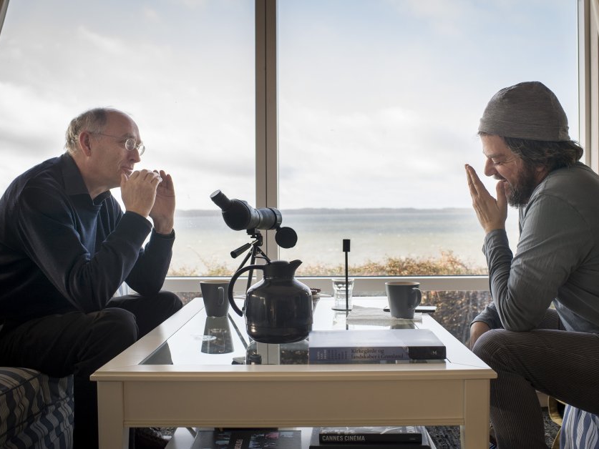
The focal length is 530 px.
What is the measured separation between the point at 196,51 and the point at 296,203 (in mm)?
954

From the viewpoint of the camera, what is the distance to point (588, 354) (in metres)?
1.25

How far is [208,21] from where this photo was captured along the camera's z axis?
108 inches

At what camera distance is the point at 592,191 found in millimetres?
1338

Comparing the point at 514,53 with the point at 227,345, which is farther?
the point at 514,53

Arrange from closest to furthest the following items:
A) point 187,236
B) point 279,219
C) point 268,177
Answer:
point 279,219, point 268,177, point 187,236

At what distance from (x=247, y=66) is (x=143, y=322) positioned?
4.73 ft

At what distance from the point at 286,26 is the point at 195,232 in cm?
130

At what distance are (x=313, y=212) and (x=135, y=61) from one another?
4.11ft

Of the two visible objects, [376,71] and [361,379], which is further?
[376,71]

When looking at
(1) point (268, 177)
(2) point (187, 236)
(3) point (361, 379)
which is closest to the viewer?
(3) point (361, 379)

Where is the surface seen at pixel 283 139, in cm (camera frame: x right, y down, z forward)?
(-8, -44, 271)

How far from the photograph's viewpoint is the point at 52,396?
152 centimetres

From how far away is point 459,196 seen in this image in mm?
3028

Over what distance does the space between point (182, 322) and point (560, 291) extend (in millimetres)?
1074

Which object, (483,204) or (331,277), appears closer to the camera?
(483,204)

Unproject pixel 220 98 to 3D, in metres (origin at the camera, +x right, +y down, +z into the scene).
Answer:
(-0.41, -0.66, 2.77)

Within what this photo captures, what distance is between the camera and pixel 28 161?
2737 millimetres

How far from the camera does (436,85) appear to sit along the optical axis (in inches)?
111

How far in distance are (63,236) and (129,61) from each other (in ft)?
4.99

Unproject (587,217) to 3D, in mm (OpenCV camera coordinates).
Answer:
(717, -17, 1299)

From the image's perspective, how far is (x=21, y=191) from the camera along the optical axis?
1.58 m

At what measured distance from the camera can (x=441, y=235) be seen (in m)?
3.77
